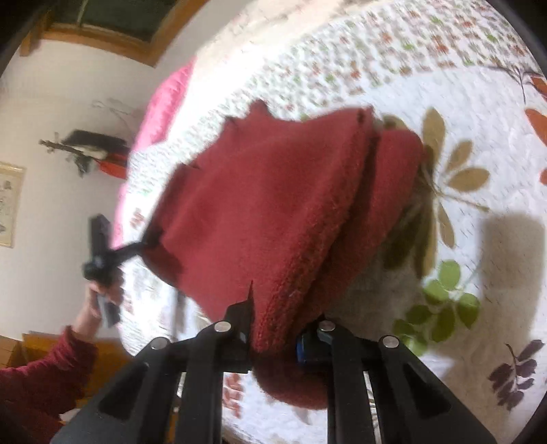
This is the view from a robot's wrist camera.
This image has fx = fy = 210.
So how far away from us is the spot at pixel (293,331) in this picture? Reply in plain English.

Around 82 mm.

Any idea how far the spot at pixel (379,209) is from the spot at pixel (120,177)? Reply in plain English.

Best guess: 2539 mm.

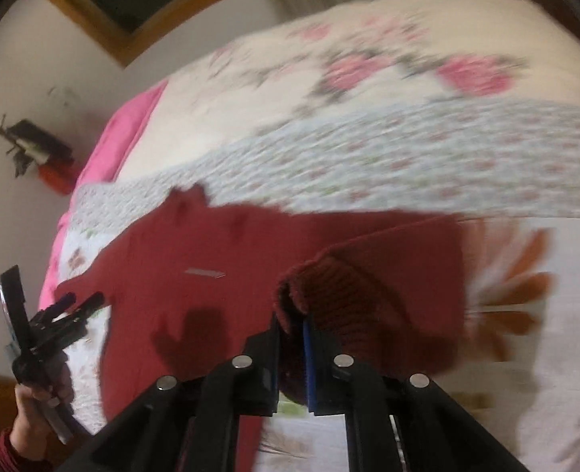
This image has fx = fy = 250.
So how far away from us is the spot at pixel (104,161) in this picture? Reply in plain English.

Around 701 mm.

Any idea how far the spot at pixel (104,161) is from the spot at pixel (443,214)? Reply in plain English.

Best guess: 1011 mm.

